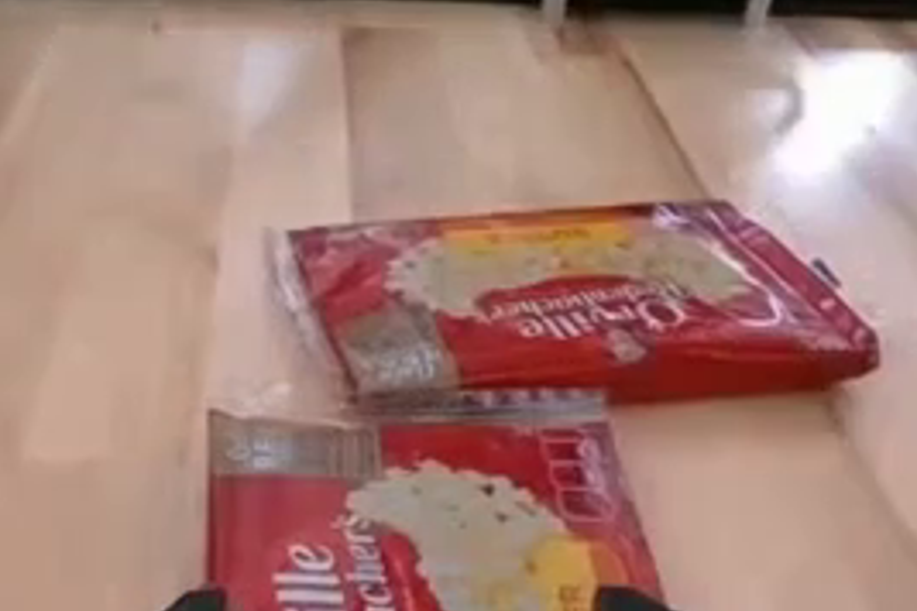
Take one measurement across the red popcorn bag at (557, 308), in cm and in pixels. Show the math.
Real span ≈ 16.2 cm
Opposite edges: (307, 325), (832, 290)
Span in pixels = √((832 - 307)² + (325 - 290)²) = 526 px
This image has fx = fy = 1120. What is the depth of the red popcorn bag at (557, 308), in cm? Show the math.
Depth = focal length · real span / span in pixels = 1120 · 16.2 / 526 = 34.5 cm
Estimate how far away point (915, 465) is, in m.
0.303
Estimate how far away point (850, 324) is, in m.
0.328
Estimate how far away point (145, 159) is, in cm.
42.7
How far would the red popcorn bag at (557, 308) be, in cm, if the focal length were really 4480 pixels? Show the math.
Depth = focal length · real span / span in pixels = 4480 · 16.2 / 526 = 138.0 cm
